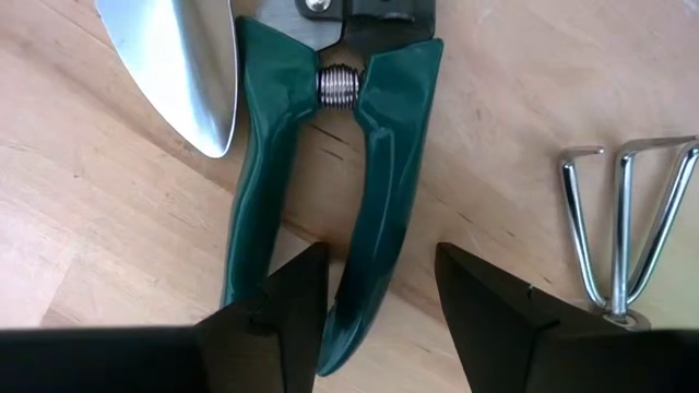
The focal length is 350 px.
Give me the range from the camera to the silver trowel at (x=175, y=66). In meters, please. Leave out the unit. 0.089
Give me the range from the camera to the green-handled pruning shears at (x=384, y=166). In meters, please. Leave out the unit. 0.090
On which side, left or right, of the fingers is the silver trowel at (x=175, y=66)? left
